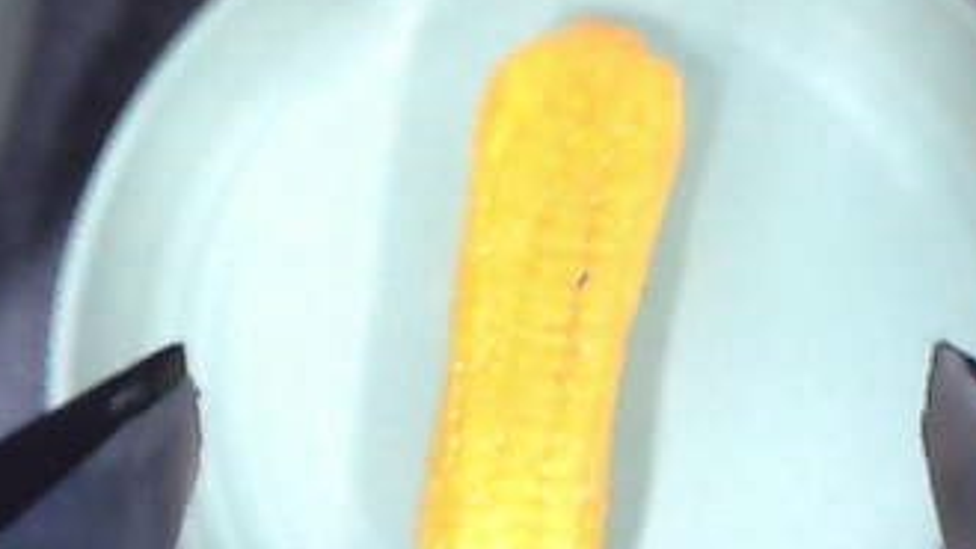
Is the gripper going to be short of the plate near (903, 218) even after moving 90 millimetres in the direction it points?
yes
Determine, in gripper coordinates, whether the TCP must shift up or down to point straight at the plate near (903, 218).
down
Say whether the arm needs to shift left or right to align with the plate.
right
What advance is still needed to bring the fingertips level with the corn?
90 millimetres
